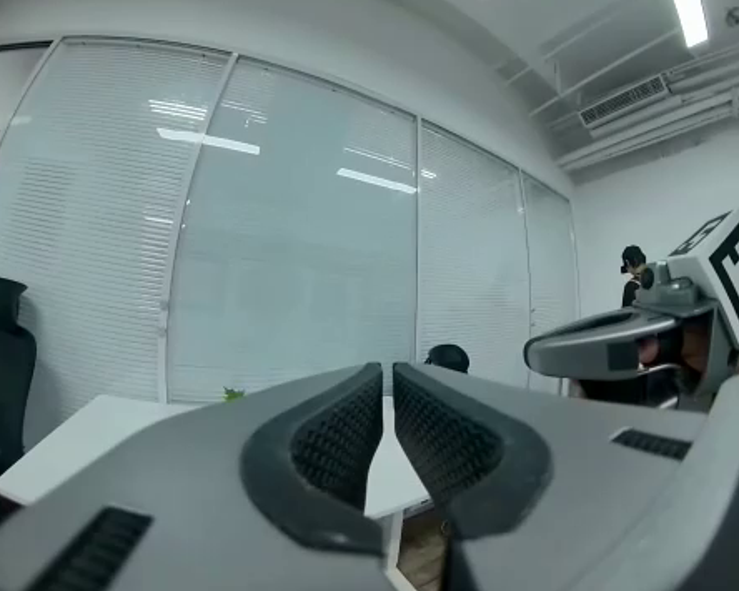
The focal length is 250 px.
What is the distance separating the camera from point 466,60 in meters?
1.465

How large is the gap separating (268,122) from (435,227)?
98.5 centimetres

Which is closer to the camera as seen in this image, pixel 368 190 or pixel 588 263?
pixel 368 190

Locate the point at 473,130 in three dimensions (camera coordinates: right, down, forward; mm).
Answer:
(749, -1156, 1448)

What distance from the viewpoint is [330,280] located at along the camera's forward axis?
105.6 centimetres

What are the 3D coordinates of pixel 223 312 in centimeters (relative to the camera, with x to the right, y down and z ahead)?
(-53.7, 7.7, 87.6)

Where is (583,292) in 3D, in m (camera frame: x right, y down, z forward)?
(2.182, 0.061, 2.107)

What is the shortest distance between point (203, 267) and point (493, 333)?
1.569 metres

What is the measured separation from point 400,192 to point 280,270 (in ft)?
2.325

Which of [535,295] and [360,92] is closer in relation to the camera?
[360,92]

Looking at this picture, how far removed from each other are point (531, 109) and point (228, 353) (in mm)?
3241

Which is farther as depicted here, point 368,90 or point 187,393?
point 368,90

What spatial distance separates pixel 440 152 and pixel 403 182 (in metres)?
0.387

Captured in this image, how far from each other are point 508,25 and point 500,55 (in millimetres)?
402

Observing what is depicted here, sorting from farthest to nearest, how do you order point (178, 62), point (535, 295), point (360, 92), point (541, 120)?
1. point (541, 120)
2. point (535, 295)
3. point (360, 92)
4. point (178, 62)

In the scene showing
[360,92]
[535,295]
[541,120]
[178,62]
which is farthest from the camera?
[541,120]

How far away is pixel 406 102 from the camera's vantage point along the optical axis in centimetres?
120.5

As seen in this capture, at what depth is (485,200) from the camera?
58.21 inches

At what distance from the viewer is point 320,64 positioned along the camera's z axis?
38.30 inches

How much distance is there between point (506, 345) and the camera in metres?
1.559

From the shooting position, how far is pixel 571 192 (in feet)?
6.981

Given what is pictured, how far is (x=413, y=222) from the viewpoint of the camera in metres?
1.236

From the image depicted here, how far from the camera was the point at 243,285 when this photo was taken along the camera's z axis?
35.69 inches
